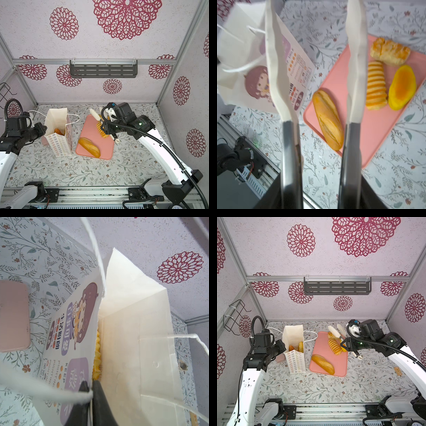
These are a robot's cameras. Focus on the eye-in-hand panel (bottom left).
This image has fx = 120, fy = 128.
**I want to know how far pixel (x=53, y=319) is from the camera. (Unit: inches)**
About 11.2 in.

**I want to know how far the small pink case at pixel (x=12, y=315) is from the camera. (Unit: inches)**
About 10.1 in.

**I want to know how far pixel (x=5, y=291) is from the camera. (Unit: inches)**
About 10.1 in.

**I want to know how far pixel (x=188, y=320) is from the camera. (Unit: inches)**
About 36.0 in.

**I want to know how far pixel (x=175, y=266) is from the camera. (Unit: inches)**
About 22.3 in.

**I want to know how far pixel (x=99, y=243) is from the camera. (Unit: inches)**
About 19.9 in.

